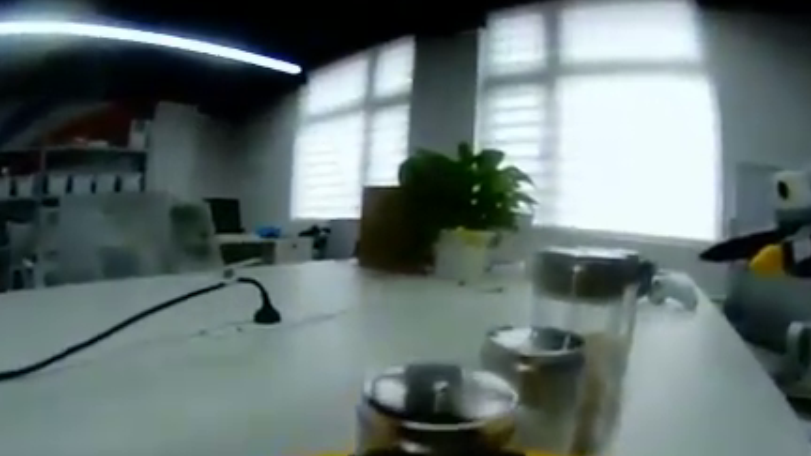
Prompt: To reach the potted plant seen at <468, 196>, which vertical direction in the picture must the shiny metal lid seen at <588, 274> travel?
Response: up

Prompt: Assuming the camera doesn't move, which way should the shiny metal lid seen at <588, 274> be pushed sideways so it sits in the horizontal centre of the image?
Response: left

Prompt: Can you confirm whether the potted plant seen at <468, 196> is narrower than 0.6 meters? (Y/N)
Response: Y

Prompt: quick depth q: does the shiny metal lid seen at <588, 274> need to go farther from the cam or closer to the cam to get to the potted plant seen at <468, 196>?
Response: farther

